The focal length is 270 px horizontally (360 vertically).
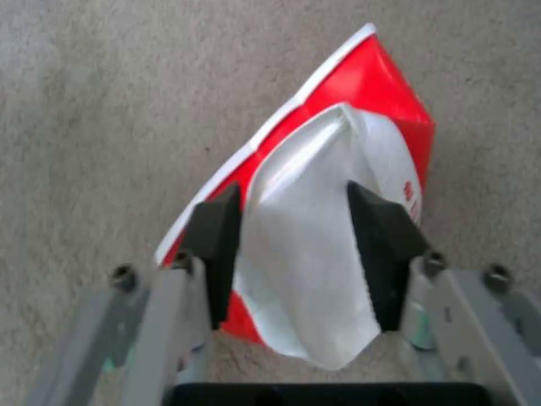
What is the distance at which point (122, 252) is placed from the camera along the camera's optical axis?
0.187 meters

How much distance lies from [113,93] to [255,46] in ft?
0.353

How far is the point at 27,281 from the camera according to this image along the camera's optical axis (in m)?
0.204

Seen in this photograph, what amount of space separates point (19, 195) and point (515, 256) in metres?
0.331

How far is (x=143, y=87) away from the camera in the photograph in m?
0.194

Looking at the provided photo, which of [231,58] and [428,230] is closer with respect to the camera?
[428,230]

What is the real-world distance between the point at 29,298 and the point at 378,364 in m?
0.244

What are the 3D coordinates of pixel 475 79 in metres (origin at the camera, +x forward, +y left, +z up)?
(0.154, -0.115, 0.052)

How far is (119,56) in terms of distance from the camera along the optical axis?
20.0 centimetres

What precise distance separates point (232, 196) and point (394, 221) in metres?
0.063

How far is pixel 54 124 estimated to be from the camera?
0.211 meters

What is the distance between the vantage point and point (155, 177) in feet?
0.612

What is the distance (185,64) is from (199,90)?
18 millimetres

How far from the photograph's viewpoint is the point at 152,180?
18.7 centimetres

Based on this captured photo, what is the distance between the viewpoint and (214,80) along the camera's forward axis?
183 mm

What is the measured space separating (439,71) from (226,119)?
12.9cm

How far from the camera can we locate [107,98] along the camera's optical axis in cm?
20.1

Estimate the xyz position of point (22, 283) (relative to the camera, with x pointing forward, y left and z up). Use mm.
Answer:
(204, 186, -46)

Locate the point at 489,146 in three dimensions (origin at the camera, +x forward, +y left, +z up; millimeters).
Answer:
(150, -120, 23)

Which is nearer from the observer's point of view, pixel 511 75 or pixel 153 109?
pixel 511 75
